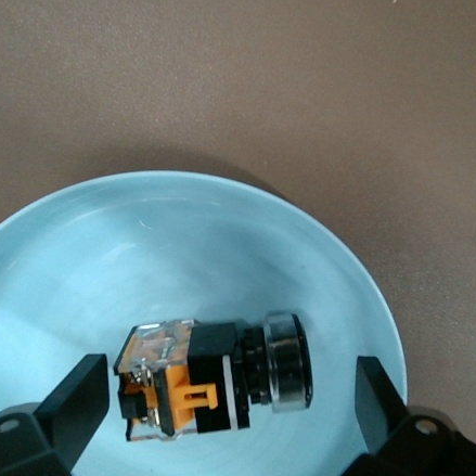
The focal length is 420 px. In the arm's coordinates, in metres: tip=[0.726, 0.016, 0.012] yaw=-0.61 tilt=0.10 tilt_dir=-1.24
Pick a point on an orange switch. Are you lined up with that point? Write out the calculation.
Orange switch: at (214, 376)
Spot straight below the gripper: (231, 379)
Error right in the image ≈ -0.006 m
Error up in the image ≈ 0.013 m
Image right, in the arm's axes = (cos(yaw), sin(yaw)) = (cos(-0.61), sin(-0.61)) = (0.820, -0.573)
Image up, in the arm's axes = (-sin(yaw), cos(yaw)) = (0.573, 0.820)
Move = error right × image right + error up × image up = -0.006 × (0.820, -0.573) + 0.013 × (0.573, 0.820) = (0.003, 0.014) m
New position = tip + move = (0.726, 0.016) + (0.003, 0.014) = (0.729, 0.030) m
Distance to move = √(0.003² + 0.014²) = 0.014 m
Lined up (within 0.02 m)? 0.014 < 0.02, so yes
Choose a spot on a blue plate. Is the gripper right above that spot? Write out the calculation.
Blue plate: at (38, 281)
Spot straight below the gripper: (231, 379)
Error right in the image ≈ -0.074 m
Error up in the image ≈ 0.040 m
Image right, in the arm's axes = (cos(yaw), sin(yaw)) = (cos(-0.61), sin(-0.61)) = (0.820, -0.573)
Image up, in the arm's axes = (-sin(yaw), cos(yaw)) = (0.573, 0.820)
Move = error right × image right + error up × image up = -0.074 × (0.820, -0.573) + 0.040 × (0.573, 0.820) = (-0.038, 0.075) m
New position = tip + move = (0.726, 0.016) + (-0.038, 0.075) = (0.688, 0.091) m
Distance to move = √((-0.038)² + 0.075²) = 0.084 m
Lined up (within 0.02 m)? 0.084 ≥ 0.02, so no
